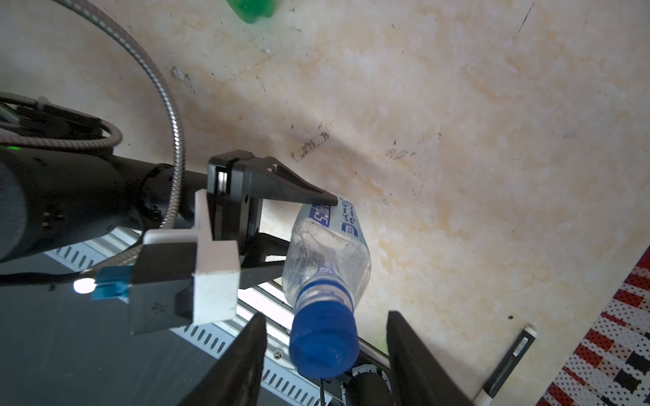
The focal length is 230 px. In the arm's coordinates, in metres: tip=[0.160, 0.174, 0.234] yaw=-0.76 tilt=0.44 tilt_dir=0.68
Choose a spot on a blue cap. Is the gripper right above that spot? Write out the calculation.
Blue cap: pixel (323, 344)
Spot straight below the gripper: (328, 324)
Gap right in the image ≈ -0.002 m
Gap up in the image ≈ -0.006 m
Image right, in the arm's axes = (cos(yaw), sin(yaw)) = (cos(-0.76), sin(-0.76)) = (0.725, -0.689)
Image up, in the arm's axes = (-sin(yaw), cos(yaw)) = (0.689, 0.725)
Move = gap right × image right + gap up × image up = -0.002 × (0.725, -0.689) + (-0.006) × (0.689, 0.725) = (-0.006, -0.003) m
New position = tip + move = (0.160, 0.174) + (-0.006, -0.003) = (0.154, 0.171) m
Length of the move = √((-0.006)² + (-0.003)²) = 0.007 m
Lined up (within 0.02 m)? 0.007 < 0.02, so yes
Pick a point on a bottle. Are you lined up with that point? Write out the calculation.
Bottle: pixel (326, 274)
Spot straight below the gripper: (328, 324)
Gap right in the image ≈ 0.001 m
Gap up in the image ≈ 0.011 m
Image right, in the arm's axes = (cos(yaw), sin(yaw)) = (cos(-0.76), sin(-0.76)) = (0.725, -0.689)
Image up, in the arm's axes = (-sin(yaw), cos(yaw)) = (0.689, 0.725)
Move = gap right × image right + gap up × image up = 0.001 × (0.725, -0.689) + 0.011 × (0.689, 0.725) = (0.008, 0.007) m
New position = tip + move = (0.160, 0.174) + (0.008, 0.007) = (0.168, 0.181) m
Length of the move = √(0.008² + 0.007²) = 0.011 m
Lined up (within 0.02 m)? 0.011 < 0.02, so yes
